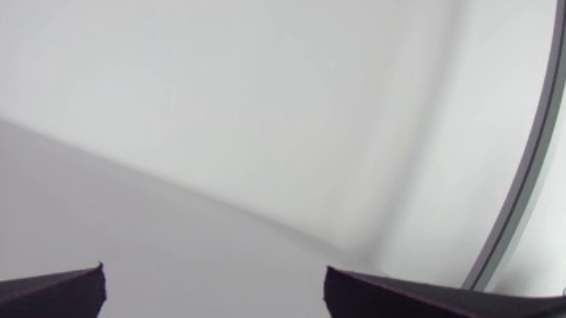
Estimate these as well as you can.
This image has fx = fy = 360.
Estimate the distance from the camera to the spot at (x=290, y=306). Give it in millimeters. 467 mm
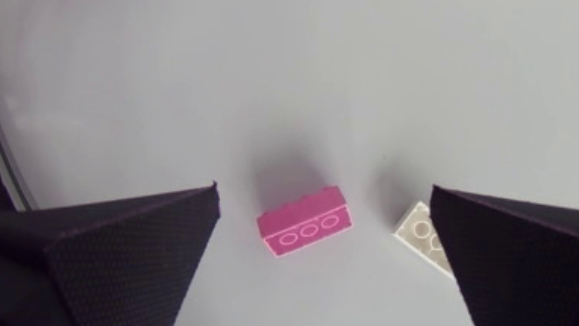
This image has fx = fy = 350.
Estimate the distance from the camera to the long red brick at pixel (x=300, y=223). Give it in millimeters. 234 mm
